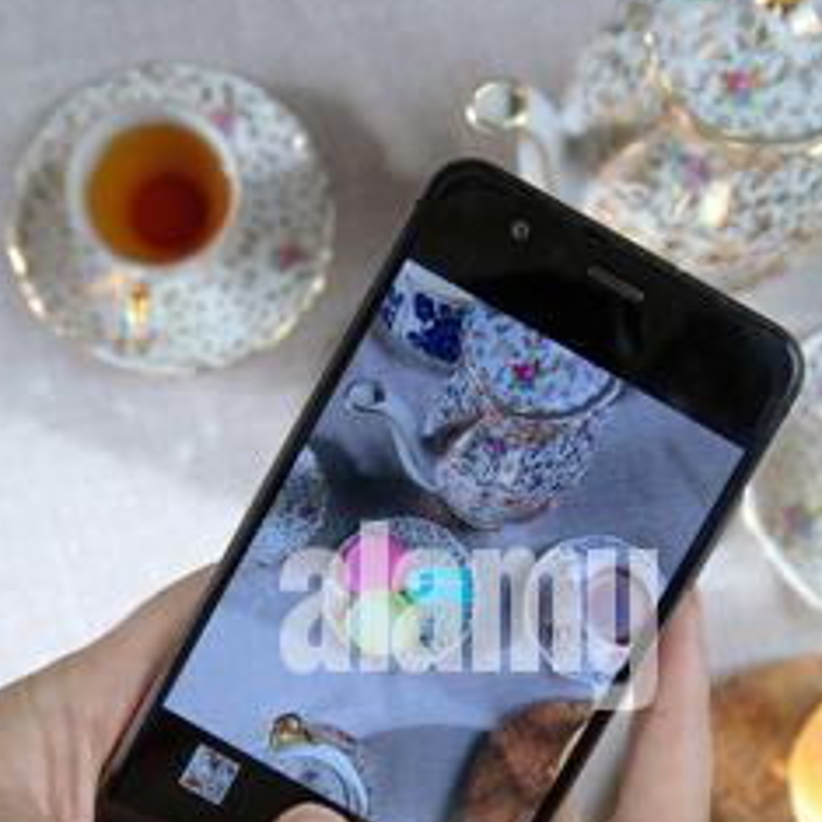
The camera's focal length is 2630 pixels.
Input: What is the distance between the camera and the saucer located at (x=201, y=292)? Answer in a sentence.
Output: The depth is 103.5 cm.
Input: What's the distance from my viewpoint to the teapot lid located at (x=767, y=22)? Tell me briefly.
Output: Roughly 92.7 cm from the viewpoint.
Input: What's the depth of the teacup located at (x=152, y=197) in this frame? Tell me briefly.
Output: Close to 105.6 cm.
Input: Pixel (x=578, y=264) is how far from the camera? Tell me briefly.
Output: Looks like 90.0 cm.
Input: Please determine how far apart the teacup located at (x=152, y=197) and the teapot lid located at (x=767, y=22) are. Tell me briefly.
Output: About 26.9 cm, straight-line.
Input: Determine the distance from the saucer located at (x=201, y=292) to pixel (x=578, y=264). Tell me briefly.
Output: Somewhere around 19.6 cm.
